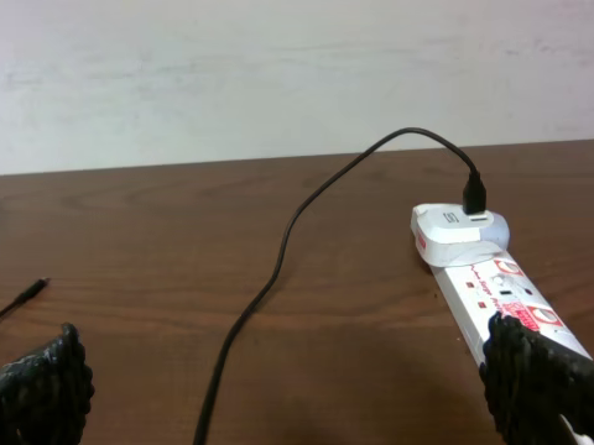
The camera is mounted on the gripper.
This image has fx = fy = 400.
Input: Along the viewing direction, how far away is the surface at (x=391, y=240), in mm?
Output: 415 mm
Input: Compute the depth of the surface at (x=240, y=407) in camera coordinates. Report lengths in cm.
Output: 26.4 cm
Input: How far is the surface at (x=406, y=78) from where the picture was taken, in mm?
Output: 544 mm
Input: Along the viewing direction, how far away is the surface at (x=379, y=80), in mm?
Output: 546 mm
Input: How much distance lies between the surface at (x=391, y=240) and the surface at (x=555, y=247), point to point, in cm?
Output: 14.9 cm
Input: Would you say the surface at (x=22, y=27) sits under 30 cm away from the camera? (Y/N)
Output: N
